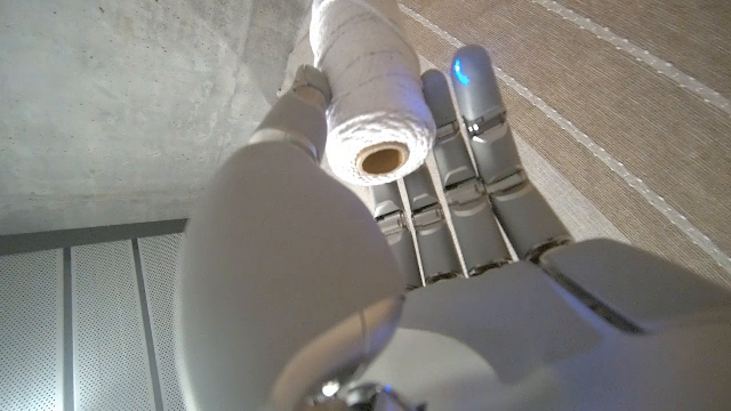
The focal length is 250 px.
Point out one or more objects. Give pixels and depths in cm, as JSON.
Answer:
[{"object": "spool", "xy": [368, 93], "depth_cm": 10.5}]

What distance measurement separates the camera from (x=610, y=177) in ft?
1.22

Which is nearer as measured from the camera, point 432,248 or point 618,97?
point 432,248

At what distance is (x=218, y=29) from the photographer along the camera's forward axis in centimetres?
79.9

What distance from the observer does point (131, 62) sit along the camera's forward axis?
0.75 metres

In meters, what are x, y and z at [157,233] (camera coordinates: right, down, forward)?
(-0.915, 0.063, 1.104)

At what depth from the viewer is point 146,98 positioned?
82.6cm

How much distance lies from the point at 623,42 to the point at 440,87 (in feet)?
1.41

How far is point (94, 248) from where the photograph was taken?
0.96m

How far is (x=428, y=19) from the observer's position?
552 millimetres

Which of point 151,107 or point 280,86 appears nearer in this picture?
point 151,107

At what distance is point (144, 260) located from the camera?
101.8 cm

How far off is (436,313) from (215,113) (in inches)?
45.02

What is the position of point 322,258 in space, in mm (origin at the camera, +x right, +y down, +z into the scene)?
(-9, 8, 54)

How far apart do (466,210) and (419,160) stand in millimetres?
30

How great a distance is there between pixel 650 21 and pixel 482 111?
451 mm

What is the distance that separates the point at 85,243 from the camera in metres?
0.95

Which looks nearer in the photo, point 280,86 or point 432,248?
point 432,248
